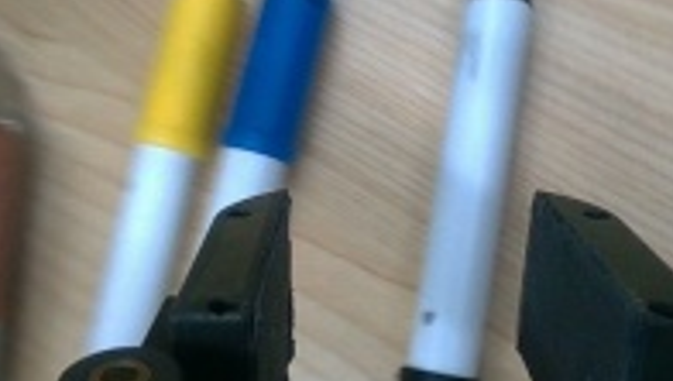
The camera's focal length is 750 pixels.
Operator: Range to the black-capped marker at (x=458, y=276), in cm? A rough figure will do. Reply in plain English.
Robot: The black-capped marker at (x=458, y=276) lies at roughly 15 cm from the camera.
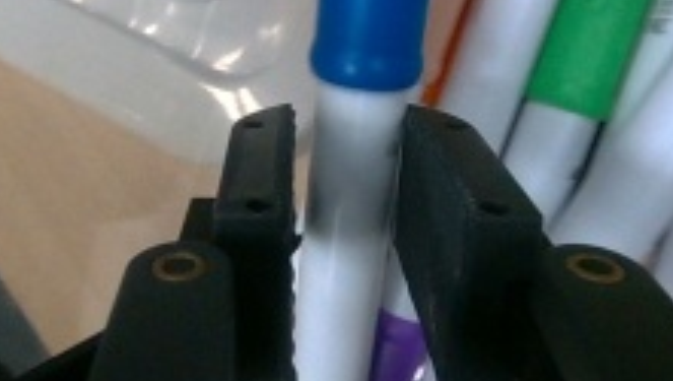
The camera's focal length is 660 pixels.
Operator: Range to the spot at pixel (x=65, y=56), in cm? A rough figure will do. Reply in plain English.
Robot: The spot at pixel (x=65, y=56) lies at roughly 18 cm from the camera.
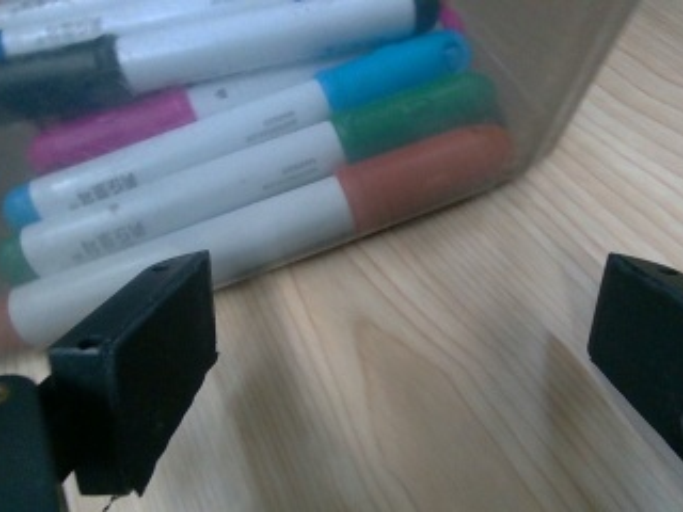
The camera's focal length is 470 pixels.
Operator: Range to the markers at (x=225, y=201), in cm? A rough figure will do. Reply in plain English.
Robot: The markers at (x=225, y=201) lies at roughly 12 cm from the camera.
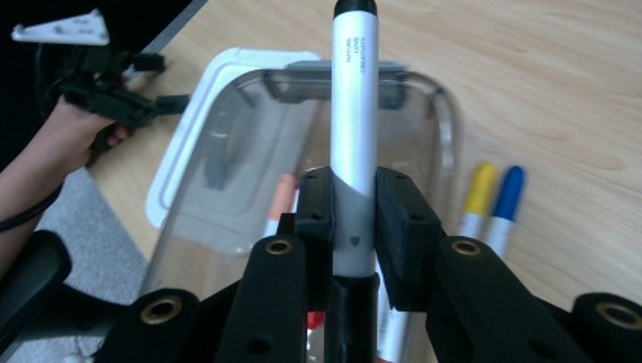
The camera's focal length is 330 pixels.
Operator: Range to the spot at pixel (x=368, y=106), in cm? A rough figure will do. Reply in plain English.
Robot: The spot at pixel (x=368, y=106) lies at roughly 10 cm from the camera.
